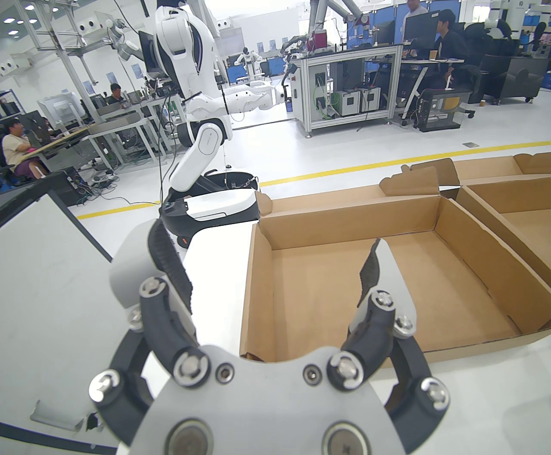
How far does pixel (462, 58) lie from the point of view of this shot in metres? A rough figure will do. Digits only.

2.3

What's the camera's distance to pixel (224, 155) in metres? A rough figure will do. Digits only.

3.0

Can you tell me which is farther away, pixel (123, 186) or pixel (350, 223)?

pixel (123, 186)

